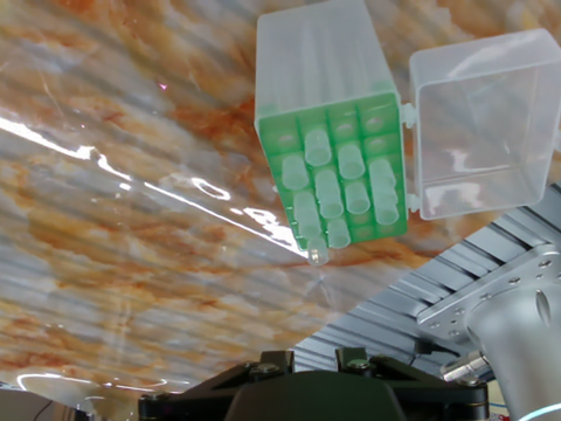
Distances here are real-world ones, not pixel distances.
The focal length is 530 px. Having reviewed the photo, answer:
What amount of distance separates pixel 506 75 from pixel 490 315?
0.468 meters

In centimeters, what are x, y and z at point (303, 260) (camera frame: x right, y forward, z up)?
(2.8, 64.4, -6.1)

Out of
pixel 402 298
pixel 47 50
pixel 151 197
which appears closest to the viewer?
pixel 47 50

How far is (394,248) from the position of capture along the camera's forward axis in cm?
63.4

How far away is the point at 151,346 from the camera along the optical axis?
2.578ft

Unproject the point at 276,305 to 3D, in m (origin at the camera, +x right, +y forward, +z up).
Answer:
(-0.006, 0.722, -0.130)

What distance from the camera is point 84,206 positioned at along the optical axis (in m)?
0.554

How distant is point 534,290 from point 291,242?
13.36 inches

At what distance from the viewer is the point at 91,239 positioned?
0.594m

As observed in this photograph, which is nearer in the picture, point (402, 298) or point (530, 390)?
point (530, 390)

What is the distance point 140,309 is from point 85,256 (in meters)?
0.125

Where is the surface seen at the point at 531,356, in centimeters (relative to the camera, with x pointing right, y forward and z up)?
(31.8, 65.1, -18.5)

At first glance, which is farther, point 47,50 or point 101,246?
point 101,246

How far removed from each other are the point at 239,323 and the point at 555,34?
20.82 inches

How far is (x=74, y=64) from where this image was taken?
431 mm

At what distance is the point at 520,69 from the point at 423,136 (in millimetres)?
72

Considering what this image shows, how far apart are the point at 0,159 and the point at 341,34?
0.337m

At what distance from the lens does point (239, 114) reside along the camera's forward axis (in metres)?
0.472

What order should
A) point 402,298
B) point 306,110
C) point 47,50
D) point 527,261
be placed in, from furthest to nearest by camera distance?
point 402,298 > point 527,261 > point 47,50 > point 306,110

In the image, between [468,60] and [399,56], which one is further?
[399,56]

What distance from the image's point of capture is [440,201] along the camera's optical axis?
1.299 ft

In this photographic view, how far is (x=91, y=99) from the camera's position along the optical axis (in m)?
0.457

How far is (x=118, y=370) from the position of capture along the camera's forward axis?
839 millimetres
